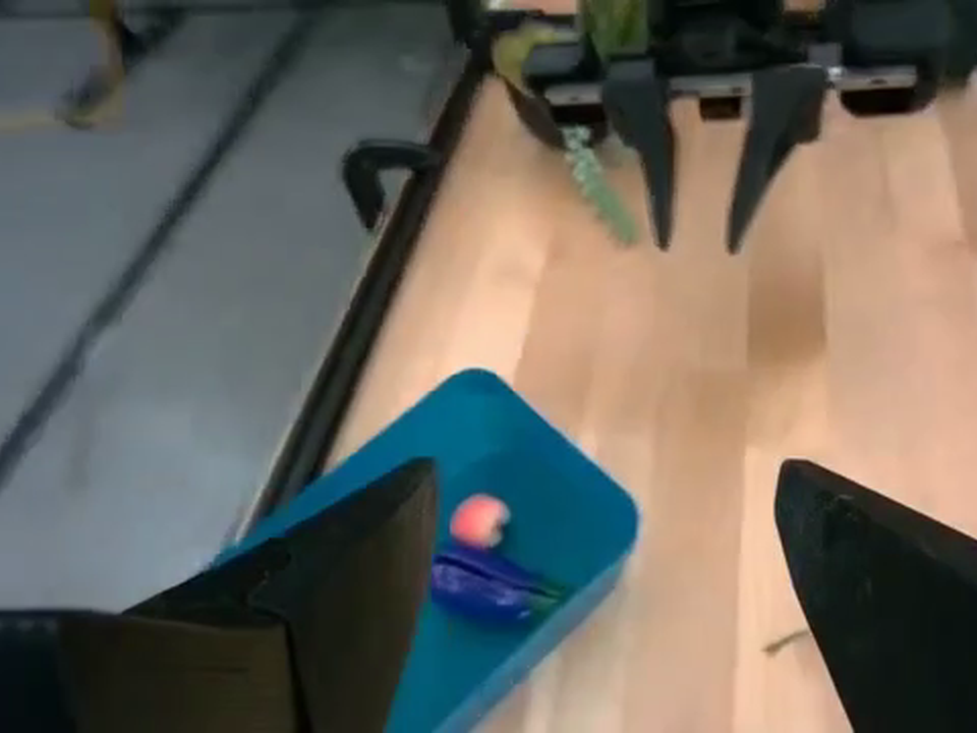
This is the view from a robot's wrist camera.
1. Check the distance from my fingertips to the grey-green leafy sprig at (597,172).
My estimate: 0.416 metres.
